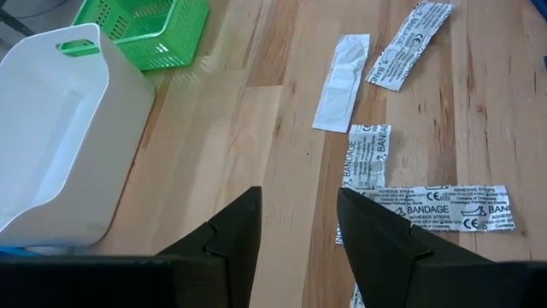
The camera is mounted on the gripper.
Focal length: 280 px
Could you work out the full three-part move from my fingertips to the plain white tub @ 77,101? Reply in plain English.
Approximately 258mm left, 3mm up and 247mm forward.
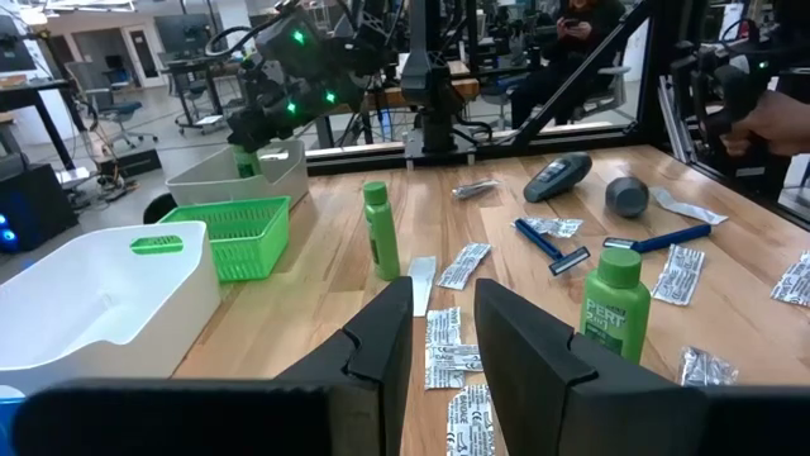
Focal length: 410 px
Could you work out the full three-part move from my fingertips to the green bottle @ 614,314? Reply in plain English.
Approximately 113mm right, 74mm down and 116mm forward.
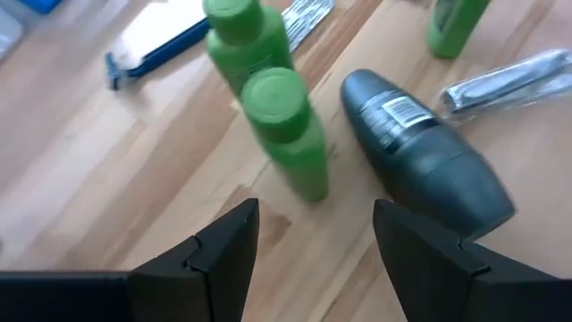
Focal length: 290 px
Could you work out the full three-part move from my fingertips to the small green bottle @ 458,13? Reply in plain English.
Approximately 84mm right, 79mm up and 82mm forward.
